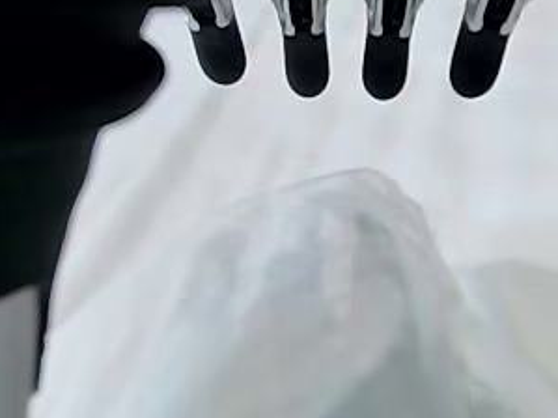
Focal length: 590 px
Seen from the camera, point (297, 23) lies at a depth of 150 millimetres.
The depth of point (361, 107) is 343 millimetres.
Of point (114, 152) and point (553, 178), the one nearer the lens is point (553, 178).
Looking through the camera, point (148, 245) is about 321 millimetres away.
distance from point (471, 208) to point (28, 333) is roughly 206 millimetres
Between point (471, 208) and point (28, 333), the lens is nearest to point (28, 333).
Between point (361, 107) and point (148, 245), the distance is 144 millimetres.
Taking depth into account, point (114, 152) and point (553, 178) are 300 millimetres apart.
